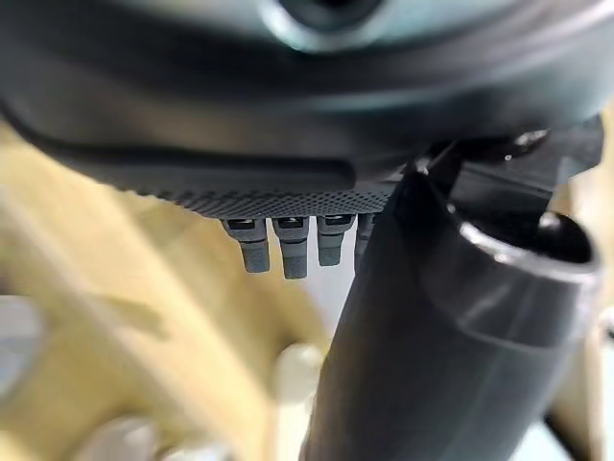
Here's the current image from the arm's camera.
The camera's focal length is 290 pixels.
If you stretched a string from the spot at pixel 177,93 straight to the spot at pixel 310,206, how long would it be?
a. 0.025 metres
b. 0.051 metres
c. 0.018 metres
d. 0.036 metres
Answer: b. 0.051 metres
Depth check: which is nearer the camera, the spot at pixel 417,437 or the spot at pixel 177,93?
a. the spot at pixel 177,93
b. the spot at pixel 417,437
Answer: a. the spot at pixel 177,93
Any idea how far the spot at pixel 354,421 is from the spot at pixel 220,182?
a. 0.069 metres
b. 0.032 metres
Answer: a. 0.069 metres
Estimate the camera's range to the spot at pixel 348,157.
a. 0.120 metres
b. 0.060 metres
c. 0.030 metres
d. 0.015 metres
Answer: b. 0.060 metres
